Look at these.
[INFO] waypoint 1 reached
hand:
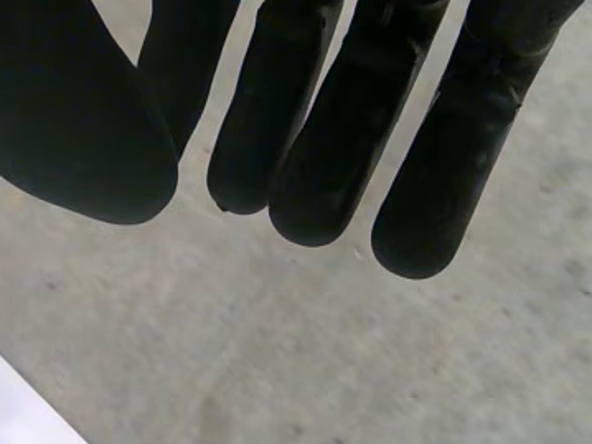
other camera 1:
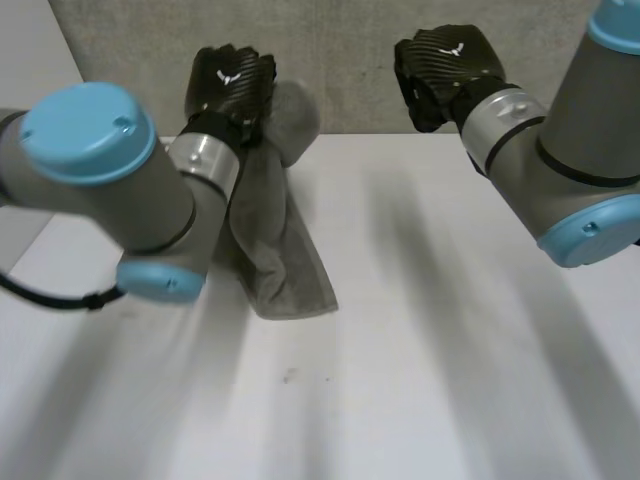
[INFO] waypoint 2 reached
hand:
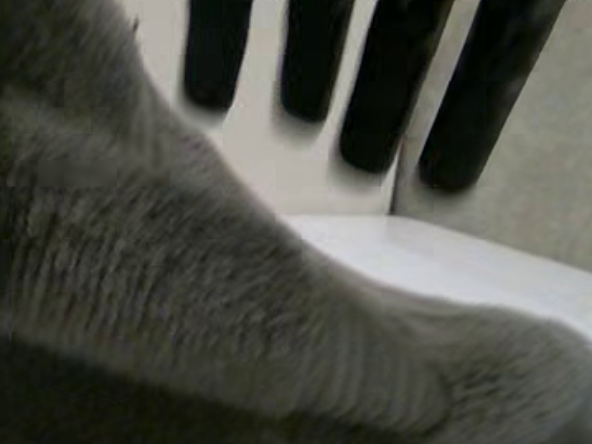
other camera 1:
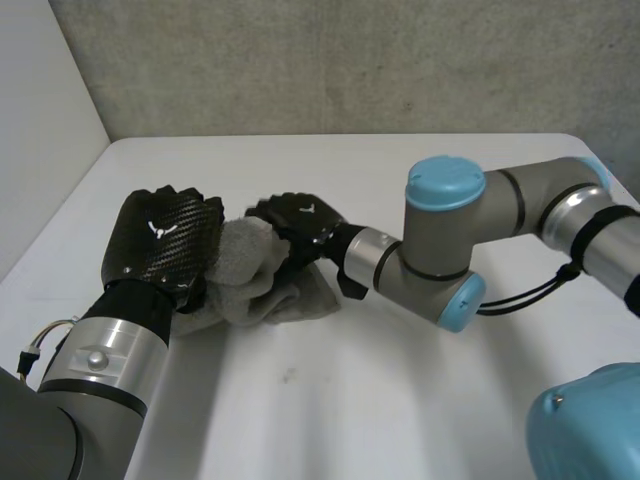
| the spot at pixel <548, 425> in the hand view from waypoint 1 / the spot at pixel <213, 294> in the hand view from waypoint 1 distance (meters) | 0.31 |
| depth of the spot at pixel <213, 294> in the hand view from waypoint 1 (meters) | 0.63 |
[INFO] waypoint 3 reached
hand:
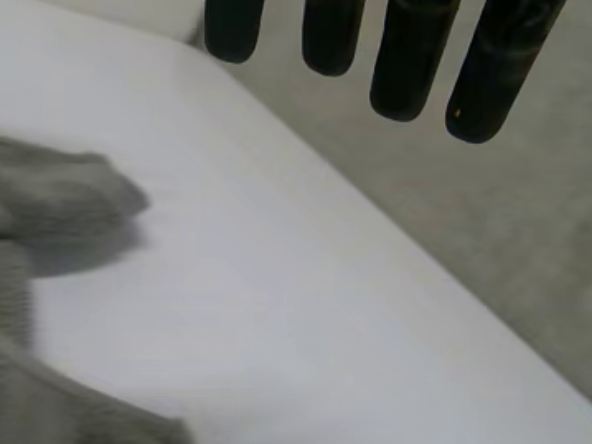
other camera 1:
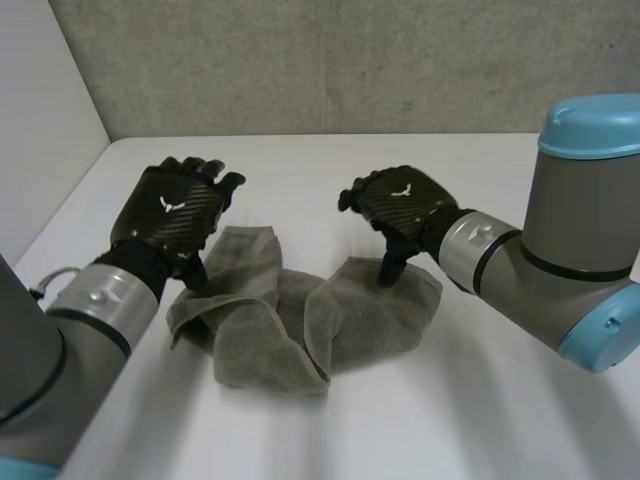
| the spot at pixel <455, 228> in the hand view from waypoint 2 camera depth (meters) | 0.78 |
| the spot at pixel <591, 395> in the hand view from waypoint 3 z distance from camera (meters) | 0.62 |
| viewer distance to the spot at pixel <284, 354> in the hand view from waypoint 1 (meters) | 0.60 |
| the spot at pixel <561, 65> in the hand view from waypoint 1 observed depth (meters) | 0.59 |
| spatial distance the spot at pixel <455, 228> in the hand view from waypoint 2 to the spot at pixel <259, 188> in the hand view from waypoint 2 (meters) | 0.23 |
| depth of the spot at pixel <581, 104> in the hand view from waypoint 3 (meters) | 0.64 |
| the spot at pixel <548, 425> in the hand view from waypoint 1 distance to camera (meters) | 0.54 |
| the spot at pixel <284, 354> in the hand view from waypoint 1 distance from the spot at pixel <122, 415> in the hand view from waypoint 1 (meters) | 0.18 |
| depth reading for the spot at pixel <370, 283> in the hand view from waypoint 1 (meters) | 0.60 |
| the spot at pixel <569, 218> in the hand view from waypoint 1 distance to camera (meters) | 0.56 |
